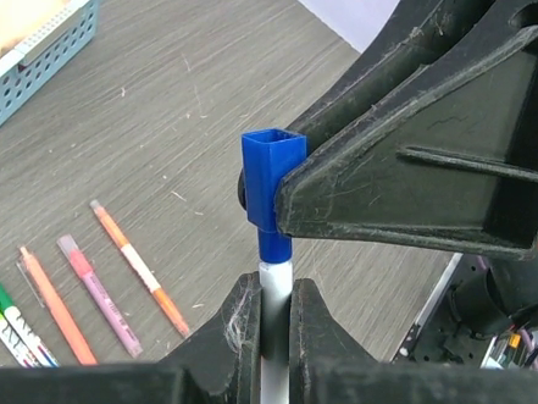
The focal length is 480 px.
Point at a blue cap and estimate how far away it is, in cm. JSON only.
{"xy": [273, 153], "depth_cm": 11.2}
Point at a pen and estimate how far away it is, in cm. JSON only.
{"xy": [73, 254], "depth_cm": 40.4}
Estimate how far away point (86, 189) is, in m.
0.443
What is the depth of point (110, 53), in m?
0.528
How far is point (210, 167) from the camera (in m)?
0.504
